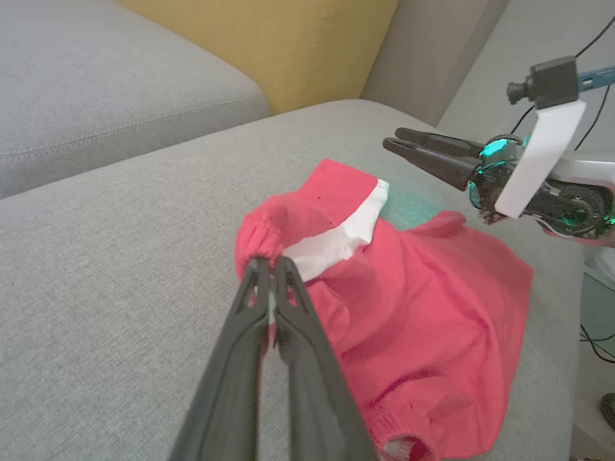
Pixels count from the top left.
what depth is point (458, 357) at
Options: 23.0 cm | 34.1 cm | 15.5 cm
23.0 cm

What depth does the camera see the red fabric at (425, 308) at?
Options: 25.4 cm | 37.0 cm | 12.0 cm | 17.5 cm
25.4 cm

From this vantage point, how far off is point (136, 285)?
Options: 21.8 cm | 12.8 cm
21.8 cm

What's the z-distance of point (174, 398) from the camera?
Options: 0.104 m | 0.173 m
0.173 m

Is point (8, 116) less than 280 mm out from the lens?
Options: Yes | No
No

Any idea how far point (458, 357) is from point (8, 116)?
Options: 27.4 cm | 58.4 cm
58.4 cm

